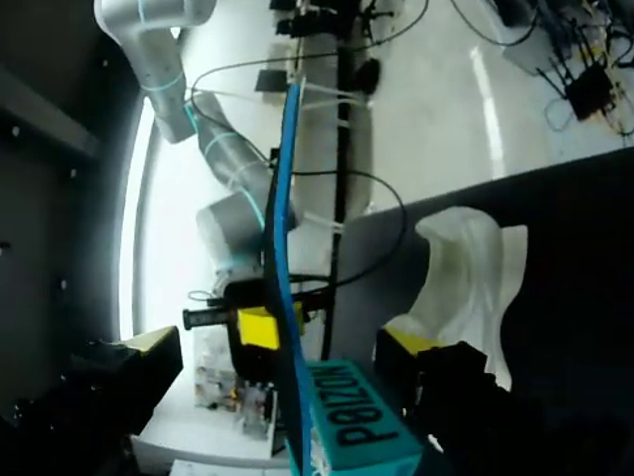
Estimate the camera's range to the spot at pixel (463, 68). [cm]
I'd say 120.6 cm.
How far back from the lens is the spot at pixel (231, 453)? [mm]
Roughly 2632 mm.
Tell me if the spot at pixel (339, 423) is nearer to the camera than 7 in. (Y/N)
N.
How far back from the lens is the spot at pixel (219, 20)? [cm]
Around 292.3 cm.
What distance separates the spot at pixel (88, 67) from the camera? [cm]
That's 186.7 cm.
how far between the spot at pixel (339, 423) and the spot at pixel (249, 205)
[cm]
That's roughly 40.6 cm.
